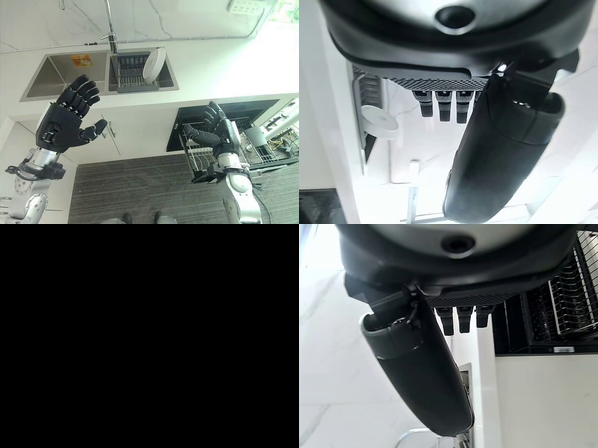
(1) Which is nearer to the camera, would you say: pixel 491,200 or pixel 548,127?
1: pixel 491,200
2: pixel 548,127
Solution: 2: pixel 548,127
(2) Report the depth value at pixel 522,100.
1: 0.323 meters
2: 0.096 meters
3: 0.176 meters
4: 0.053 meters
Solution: 4: 0.053 meters
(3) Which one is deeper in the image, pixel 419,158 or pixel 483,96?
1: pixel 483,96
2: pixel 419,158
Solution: 2: pixel 419,158
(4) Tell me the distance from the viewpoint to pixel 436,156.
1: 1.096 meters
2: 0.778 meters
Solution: 1: 1.096 meters
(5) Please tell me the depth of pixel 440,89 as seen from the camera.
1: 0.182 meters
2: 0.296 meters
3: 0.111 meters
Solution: 3: 0.111 meters
